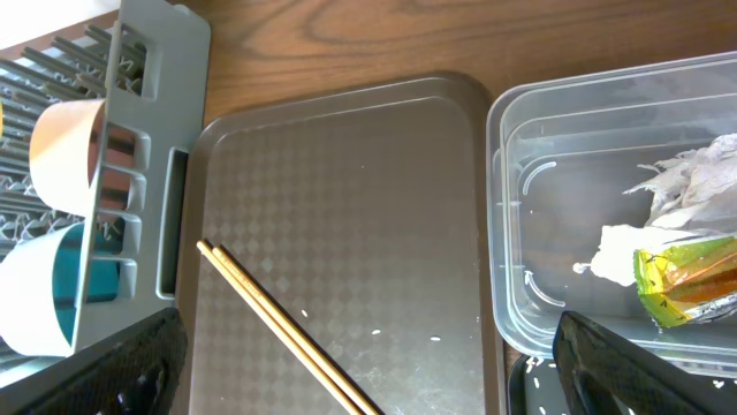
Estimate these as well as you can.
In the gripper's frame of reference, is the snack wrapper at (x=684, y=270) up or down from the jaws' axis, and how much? 2.0 inches down
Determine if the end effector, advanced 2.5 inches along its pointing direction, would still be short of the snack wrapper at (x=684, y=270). Yes
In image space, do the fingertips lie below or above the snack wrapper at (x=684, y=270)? Below
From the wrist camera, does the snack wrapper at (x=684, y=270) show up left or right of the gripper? right
